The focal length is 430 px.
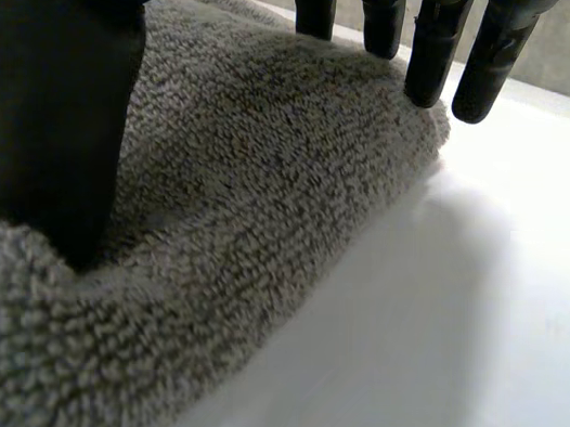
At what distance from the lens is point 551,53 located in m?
0.512

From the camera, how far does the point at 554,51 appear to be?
509 millimetres

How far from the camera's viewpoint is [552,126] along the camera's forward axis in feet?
1.206

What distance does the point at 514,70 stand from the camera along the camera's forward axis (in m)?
0.544

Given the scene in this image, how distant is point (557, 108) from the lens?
433 millimetres

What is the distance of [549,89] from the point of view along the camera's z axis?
1.719 feet

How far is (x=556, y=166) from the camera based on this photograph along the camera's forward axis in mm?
280
